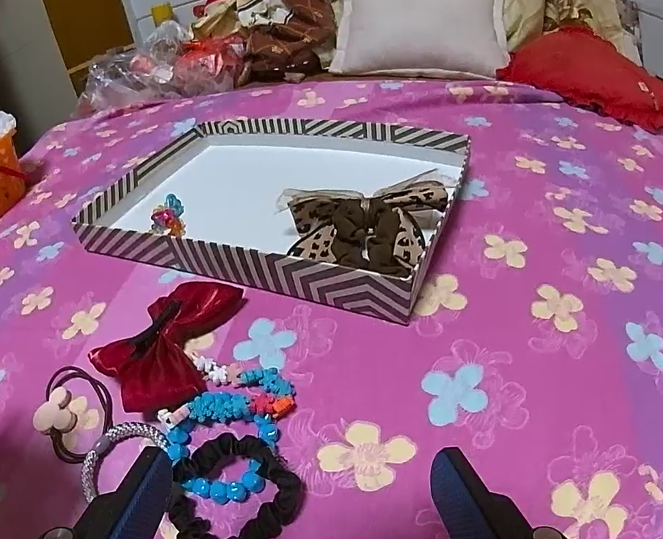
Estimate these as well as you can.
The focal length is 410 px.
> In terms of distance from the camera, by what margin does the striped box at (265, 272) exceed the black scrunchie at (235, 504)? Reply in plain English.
Roughly 9.9 cm farther from the camera.
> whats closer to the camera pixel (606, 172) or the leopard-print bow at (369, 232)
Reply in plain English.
The leopard-print bow at (369, 232) is in front.
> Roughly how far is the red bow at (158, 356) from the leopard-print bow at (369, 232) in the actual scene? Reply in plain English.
Roughly 16.0 cm in a straight line.
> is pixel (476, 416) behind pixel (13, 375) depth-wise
nope
